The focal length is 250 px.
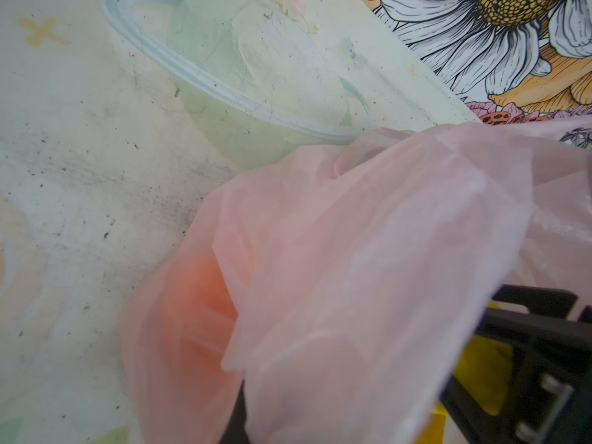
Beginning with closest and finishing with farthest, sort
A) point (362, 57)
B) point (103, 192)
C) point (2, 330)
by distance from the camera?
1. point (2, 330)
2. point (103, 192)
3. point (362, 57)

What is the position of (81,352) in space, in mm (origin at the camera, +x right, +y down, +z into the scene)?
(-101, 57, 108)

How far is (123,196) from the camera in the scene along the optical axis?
0.133 metres

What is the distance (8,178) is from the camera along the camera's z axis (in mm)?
106

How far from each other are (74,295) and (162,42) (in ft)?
0.556

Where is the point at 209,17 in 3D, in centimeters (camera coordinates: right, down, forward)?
(-7.5, -16.5, 20.3)

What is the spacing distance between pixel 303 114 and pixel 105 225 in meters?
0.186

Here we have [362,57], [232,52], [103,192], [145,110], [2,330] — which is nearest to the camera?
[2,330]

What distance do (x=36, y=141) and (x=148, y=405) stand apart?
0.139m

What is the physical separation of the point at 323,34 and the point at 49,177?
0.305 metres

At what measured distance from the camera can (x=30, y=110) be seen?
0.381 feet

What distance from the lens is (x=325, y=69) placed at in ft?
0.915

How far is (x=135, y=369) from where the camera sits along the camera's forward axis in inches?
4.60

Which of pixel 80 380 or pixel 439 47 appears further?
pixel 439 47

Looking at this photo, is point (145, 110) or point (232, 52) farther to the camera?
point (232, 52)

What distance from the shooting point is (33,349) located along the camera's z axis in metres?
0.099

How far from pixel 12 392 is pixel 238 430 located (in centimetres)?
10.8

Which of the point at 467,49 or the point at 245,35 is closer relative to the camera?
the point at 245,35

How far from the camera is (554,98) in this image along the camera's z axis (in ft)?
1.672

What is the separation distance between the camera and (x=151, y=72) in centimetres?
16.0

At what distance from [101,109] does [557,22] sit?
599 mm

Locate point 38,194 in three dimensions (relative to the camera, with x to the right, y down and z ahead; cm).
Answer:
(-12.9, -1.3, 11.1)

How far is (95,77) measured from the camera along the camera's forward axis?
0.138 m
